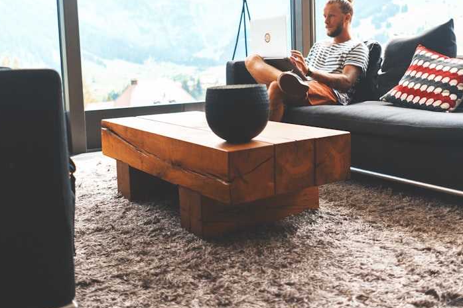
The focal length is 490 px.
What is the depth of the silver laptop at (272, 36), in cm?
290.4
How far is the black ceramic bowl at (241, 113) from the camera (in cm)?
167.7
